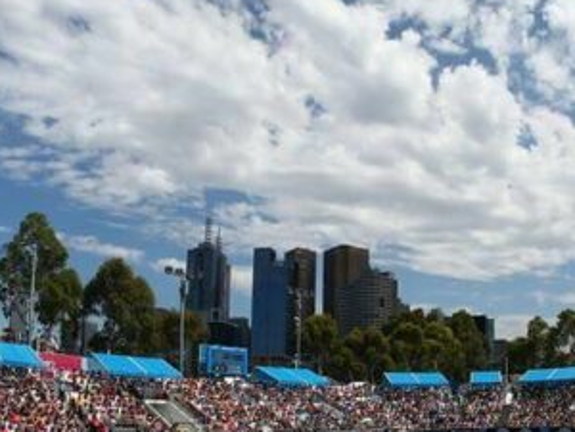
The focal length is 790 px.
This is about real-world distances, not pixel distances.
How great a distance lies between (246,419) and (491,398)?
29.1 m

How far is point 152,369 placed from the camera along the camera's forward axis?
189 feet

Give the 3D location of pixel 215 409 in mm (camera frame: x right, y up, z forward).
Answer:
(-4640, -12990, 53864)

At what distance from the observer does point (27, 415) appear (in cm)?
4217

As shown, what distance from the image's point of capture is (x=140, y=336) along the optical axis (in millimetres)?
81147

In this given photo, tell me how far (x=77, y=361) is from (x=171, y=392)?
7.79m

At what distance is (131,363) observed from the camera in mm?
56929

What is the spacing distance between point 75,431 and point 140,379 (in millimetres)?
11476

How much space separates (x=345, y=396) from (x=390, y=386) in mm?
10216

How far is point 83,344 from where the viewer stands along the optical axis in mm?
81507

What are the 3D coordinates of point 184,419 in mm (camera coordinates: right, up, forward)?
(-6307, -12890, 51177)

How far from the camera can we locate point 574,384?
242ft

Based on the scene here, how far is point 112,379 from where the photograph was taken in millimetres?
53489

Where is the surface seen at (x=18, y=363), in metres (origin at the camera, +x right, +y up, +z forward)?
(-15.07, -8.48, 47.65)

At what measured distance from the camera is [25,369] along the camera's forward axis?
1979 inches

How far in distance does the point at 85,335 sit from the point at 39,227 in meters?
12.9

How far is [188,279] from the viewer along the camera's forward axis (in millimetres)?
62255

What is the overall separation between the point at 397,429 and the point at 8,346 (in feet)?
89.6
